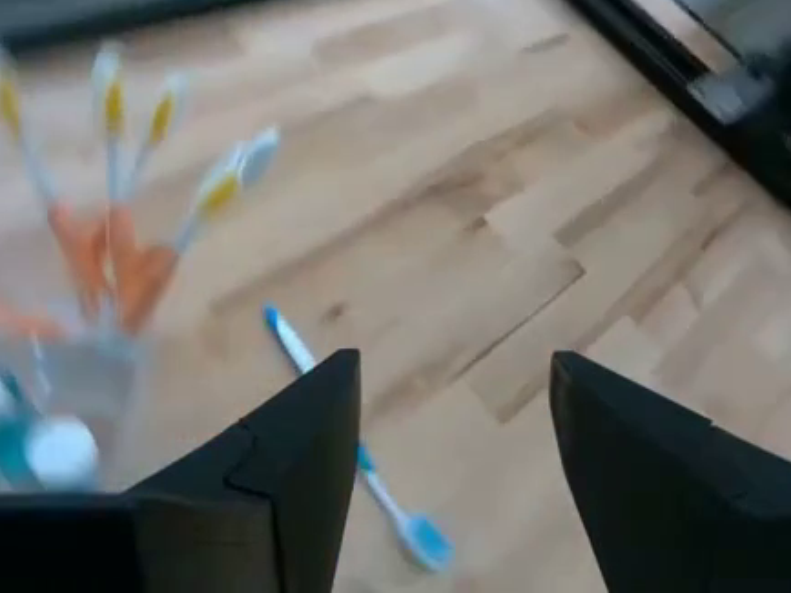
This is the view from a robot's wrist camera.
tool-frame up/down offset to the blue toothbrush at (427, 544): Down by 0.21 m.
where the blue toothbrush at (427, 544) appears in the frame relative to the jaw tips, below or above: Below.
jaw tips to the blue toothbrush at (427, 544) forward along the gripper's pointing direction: 0.17 m.
